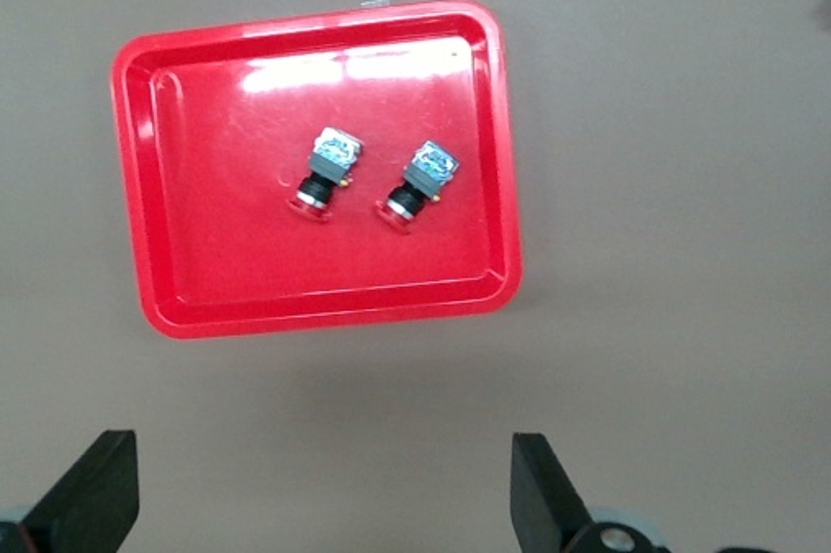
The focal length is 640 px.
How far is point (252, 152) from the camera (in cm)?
57.9
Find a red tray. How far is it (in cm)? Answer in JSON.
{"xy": [221, 108], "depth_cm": 57.7}
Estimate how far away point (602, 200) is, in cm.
56.3
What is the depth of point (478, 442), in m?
0.595
